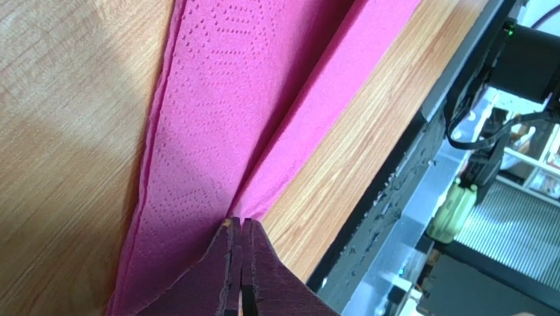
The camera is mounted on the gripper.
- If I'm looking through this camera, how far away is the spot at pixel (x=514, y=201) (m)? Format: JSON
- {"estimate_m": 4.353}
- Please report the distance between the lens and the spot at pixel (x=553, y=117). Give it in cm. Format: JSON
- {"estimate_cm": 45.7}
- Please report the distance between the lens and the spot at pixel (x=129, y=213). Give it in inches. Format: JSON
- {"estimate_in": 4.1}
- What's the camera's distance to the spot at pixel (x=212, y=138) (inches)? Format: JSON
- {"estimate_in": 4.6}
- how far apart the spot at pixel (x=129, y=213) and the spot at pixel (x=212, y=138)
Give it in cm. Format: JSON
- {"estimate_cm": 2.7}
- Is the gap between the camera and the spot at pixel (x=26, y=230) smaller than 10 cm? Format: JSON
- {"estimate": true}
